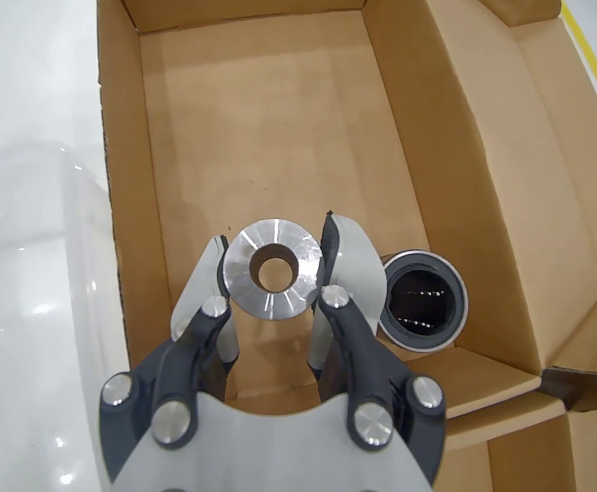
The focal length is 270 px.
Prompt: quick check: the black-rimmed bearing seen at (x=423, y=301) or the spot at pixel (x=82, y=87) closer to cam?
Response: The black-rimmed bearing seen at (x=423, y=301)

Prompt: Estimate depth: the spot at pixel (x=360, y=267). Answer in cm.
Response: 10 centimetres

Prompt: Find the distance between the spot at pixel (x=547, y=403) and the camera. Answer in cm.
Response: 15 centimetres

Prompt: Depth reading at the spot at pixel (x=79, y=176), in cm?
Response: 20 centimetres

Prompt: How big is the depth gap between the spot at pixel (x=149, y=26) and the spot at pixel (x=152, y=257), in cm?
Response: 4 centimetres

